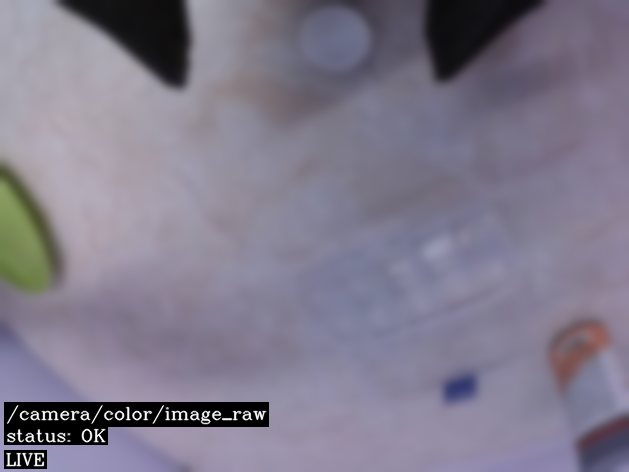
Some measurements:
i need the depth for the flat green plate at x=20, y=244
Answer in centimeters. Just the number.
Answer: 24.7
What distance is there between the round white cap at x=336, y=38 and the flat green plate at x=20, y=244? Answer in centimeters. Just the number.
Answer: 32.2
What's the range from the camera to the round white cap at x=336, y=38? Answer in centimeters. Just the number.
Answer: 12.5
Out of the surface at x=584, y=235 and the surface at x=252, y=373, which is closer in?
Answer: surface at x=584, y=235
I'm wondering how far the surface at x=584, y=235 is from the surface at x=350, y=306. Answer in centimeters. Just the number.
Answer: 15.7
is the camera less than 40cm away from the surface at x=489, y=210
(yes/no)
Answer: Yes.
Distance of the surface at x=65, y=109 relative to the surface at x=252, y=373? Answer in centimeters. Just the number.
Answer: 25.7
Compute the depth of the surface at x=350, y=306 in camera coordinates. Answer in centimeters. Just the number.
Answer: 22.3
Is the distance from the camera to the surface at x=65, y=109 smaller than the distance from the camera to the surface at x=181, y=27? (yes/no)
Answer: No.
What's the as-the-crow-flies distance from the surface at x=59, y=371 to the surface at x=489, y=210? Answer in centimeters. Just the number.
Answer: 60.6
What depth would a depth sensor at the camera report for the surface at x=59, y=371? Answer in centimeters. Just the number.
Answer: 42.3
